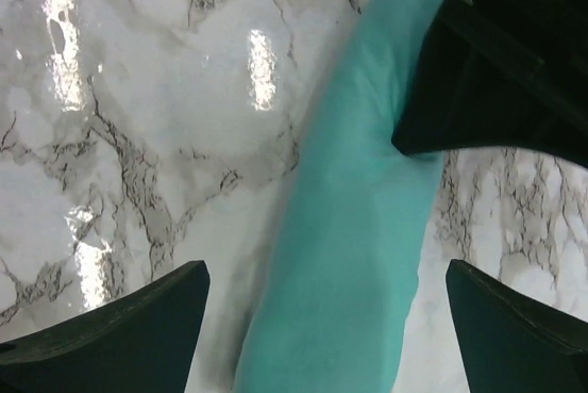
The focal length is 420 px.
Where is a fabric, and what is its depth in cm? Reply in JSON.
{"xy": [322, 346], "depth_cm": 19.0}
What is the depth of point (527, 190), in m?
0.29
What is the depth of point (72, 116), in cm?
19.4
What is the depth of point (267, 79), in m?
0.22
